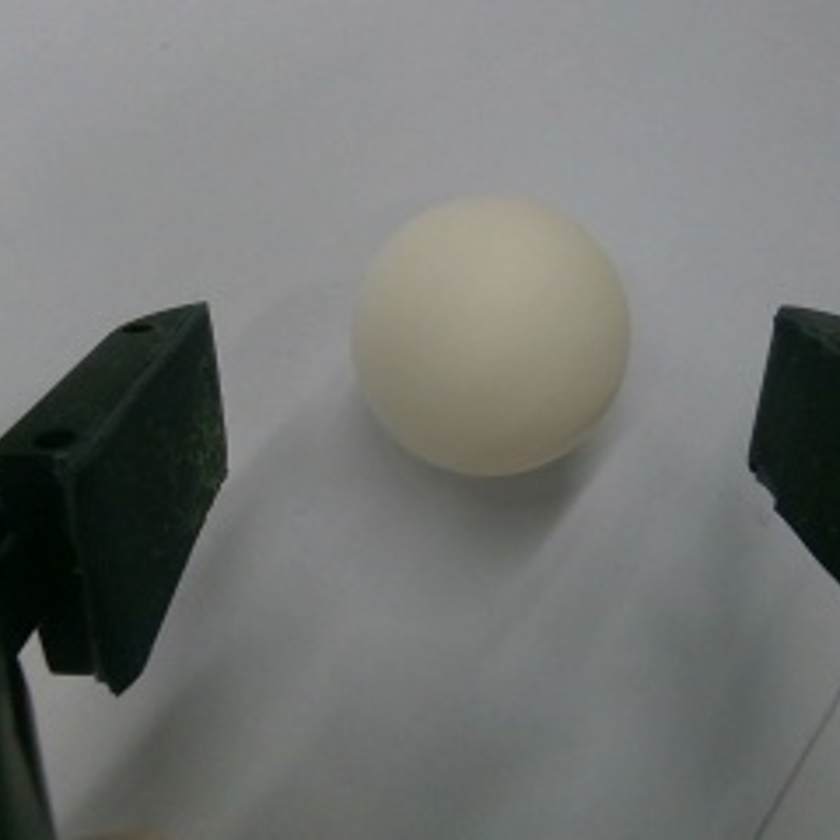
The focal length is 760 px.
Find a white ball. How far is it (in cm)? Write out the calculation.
Location: (495, 323)
Endpoints: (491, 197), (491, 474)
Apparent size = 474 - 197 = 277 px
Physical size ≈ 3.7 cm
Distance = focal length · physical size / apparent size = 760 · 3.7 / 277 = 10.2 cm
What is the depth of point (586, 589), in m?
0.12
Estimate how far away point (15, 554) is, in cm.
7.3
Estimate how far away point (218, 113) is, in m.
0.14
